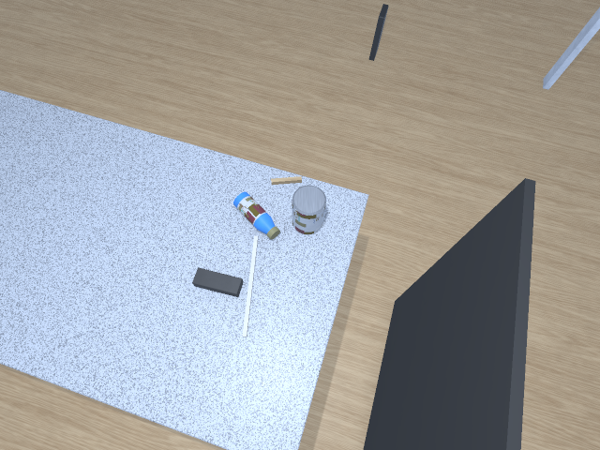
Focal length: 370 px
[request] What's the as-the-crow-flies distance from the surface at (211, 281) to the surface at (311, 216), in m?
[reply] 0.258
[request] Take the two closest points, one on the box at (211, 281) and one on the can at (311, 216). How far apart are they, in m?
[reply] 0.172
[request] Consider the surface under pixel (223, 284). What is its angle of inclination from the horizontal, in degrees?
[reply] 1
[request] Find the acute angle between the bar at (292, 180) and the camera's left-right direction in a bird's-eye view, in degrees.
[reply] 6
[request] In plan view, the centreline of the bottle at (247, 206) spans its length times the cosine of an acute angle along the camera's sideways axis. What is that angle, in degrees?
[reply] 48
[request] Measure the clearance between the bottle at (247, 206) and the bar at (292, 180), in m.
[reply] 0.067
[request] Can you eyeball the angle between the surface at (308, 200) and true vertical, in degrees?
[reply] 90
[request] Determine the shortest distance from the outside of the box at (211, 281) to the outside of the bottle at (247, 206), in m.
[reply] 0.112
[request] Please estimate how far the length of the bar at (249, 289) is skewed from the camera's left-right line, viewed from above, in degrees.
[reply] 87
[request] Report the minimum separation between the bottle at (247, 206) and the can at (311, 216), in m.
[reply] 0.036
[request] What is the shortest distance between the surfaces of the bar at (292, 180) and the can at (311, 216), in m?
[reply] 0.073
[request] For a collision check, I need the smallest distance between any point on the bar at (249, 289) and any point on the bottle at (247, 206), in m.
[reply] 0.011
